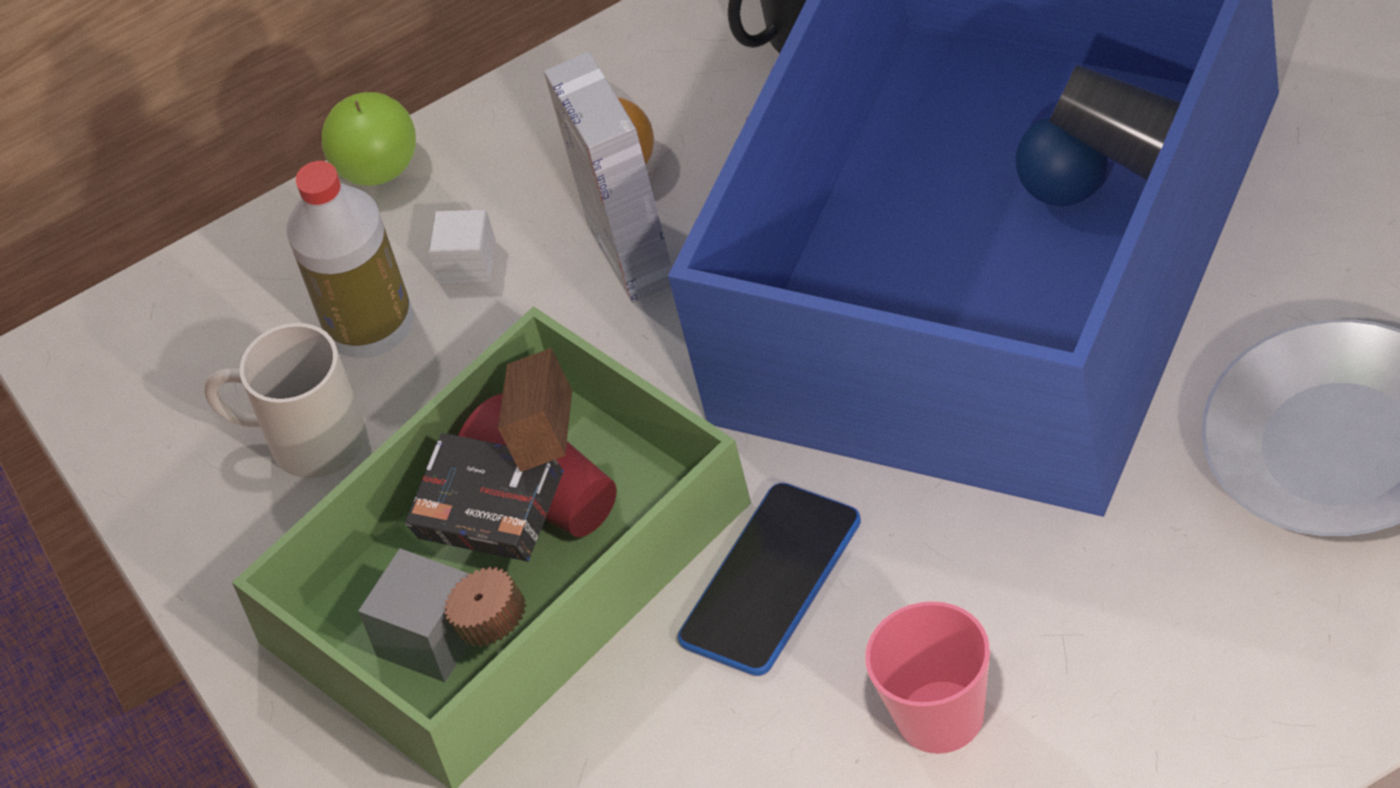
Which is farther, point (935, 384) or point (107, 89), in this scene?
point (107, 89)

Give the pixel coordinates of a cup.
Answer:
(1115, 118)

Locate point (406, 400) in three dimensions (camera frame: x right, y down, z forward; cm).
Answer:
(-21.4, 0.5, 298.3)

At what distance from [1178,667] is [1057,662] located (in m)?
0.08

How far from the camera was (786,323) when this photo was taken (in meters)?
2.78

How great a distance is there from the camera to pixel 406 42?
343.0 cm

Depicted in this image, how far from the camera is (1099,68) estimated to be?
3066 mm

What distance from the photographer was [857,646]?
2787 millimetres

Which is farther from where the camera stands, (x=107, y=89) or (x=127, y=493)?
(x=107, y=89)

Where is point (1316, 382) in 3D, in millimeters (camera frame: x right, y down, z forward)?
(431, -8, 2854)

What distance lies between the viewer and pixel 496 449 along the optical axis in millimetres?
2834

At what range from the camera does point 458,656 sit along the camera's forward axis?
9.276ft

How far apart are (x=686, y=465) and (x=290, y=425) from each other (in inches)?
11.15

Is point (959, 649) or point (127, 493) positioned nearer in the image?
point (959, 649)

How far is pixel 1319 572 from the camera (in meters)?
2.76

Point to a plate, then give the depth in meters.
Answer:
(1311, 428), 2.832 meters

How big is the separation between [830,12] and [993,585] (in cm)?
44.7

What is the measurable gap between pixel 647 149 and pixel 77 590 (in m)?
0.89

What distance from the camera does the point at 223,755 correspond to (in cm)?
377.6
